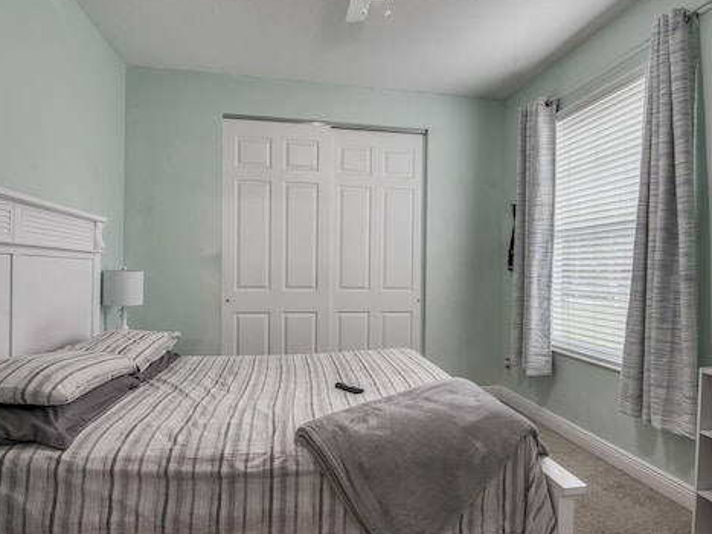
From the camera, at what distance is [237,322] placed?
10.8ft

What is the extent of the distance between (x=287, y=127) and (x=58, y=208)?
191cm

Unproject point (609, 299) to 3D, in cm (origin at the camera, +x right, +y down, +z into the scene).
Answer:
(163, 21, 254)

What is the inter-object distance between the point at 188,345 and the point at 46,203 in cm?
167

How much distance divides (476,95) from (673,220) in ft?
7.17

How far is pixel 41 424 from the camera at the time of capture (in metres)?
1.18

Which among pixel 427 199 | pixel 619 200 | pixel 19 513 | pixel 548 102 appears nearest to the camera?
pixel 19 513

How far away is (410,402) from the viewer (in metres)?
1.50

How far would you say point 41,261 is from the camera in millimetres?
1876

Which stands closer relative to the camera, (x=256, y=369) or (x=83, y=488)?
(x=83, y=488)

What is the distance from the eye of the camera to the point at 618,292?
8.08 feet

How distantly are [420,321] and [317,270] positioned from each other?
107cm

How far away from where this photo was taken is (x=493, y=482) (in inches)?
51.0

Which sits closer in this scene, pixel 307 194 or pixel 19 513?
pixel 19 513

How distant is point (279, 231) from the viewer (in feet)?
11.0

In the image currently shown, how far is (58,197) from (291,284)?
1.76 m

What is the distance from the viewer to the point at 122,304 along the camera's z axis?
8.45 feet

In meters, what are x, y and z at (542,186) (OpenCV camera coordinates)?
(1.43, -0.62, 3.02)

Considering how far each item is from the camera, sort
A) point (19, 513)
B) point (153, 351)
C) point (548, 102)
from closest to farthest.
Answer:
point (19, 513) → point (153, 351) → point (548, 102)

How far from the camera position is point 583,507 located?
78.5 inches

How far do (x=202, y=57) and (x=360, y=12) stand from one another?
4.97 ft

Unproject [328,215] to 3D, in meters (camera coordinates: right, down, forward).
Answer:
(-0.25, -0.45, 3.41)

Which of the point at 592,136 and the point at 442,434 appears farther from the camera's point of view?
the point at 592,136
